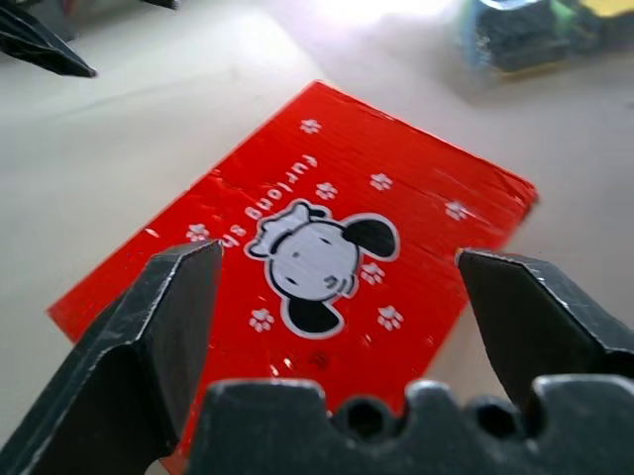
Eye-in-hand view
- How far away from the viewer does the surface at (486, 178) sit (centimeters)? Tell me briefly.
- The depth of the surface at (486, 178) is 20.6 cm.
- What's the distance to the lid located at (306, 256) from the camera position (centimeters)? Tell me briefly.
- The distance between the lens and the lid located at (306, 256) is 18.8 cm.
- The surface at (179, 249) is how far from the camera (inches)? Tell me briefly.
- From where the picture was taken, the surface at (179, 249) is about 3.3 in away.
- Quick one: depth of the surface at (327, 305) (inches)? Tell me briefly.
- The surface at (327, 305) has a depth from the camera of 6.9 in.
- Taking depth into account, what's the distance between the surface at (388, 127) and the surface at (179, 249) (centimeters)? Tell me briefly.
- The surface at (179, 249) lies at a distance from the surface at (388, 127) of about 18.2 cm.
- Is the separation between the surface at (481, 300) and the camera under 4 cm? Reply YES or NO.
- NO.
